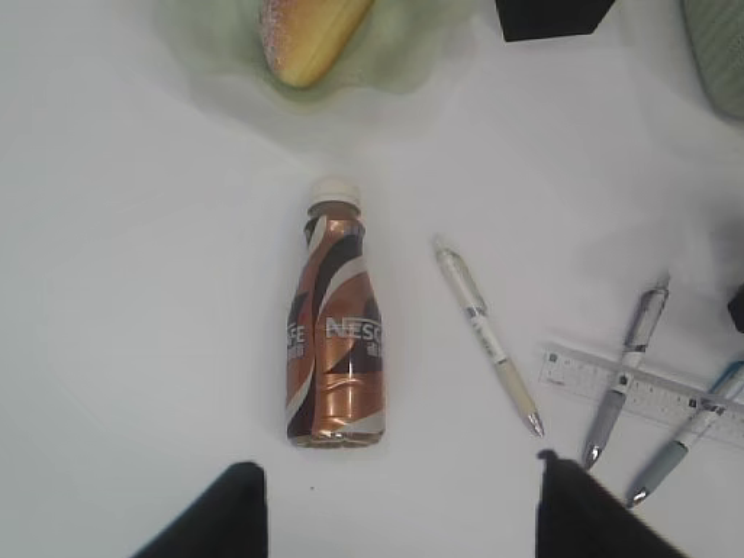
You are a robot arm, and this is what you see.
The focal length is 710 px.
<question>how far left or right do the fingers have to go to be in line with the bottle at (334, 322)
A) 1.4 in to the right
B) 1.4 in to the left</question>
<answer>B)</answer>
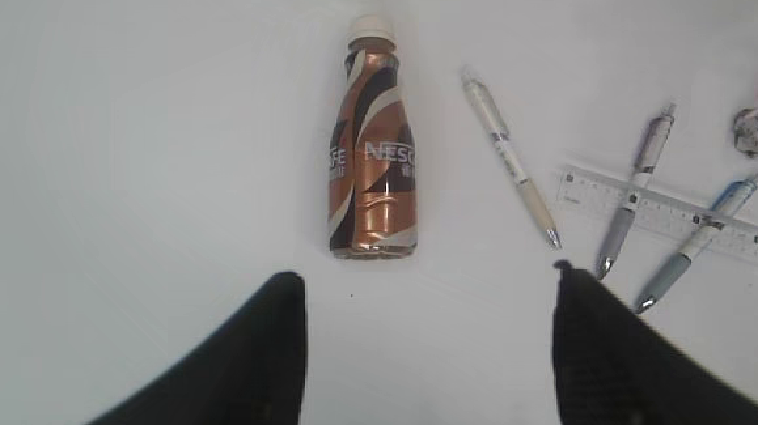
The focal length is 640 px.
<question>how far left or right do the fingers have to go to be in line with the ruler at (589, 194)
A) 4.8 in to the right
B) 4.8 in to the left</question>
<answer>A)</answer>
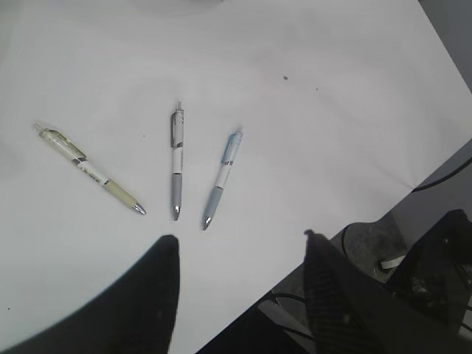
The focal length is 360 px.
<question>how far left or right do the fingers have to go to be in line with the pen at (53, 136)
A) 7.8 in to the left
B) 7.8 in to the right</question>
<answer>A)</answer>
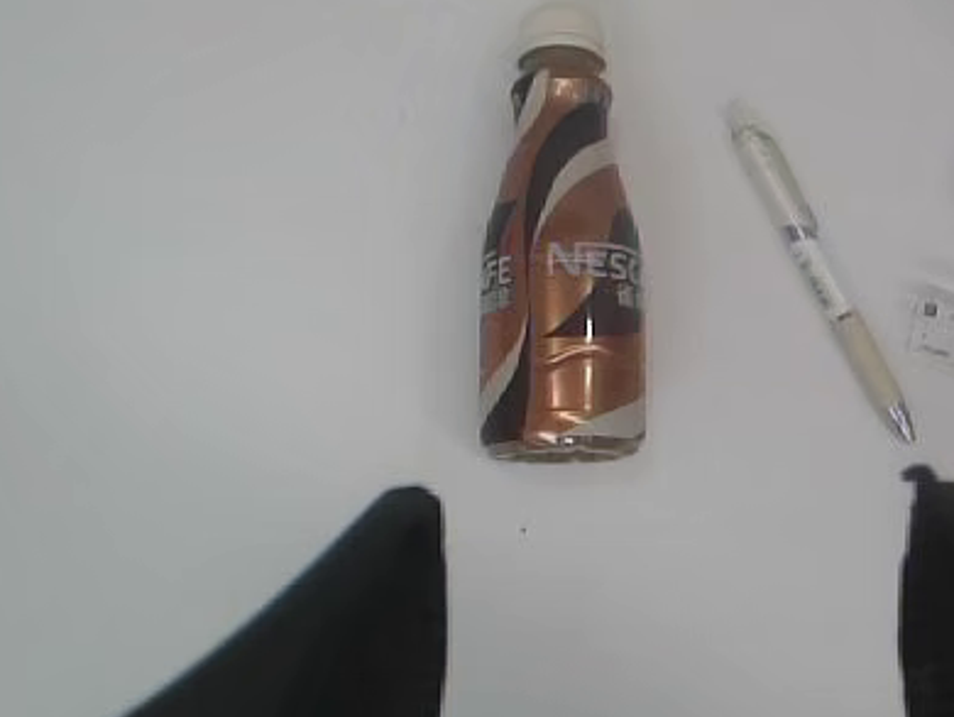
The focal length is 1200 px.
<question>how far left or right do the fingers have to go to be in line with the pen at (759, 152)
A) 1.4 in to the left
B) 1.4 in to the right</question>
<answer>B)</answer>
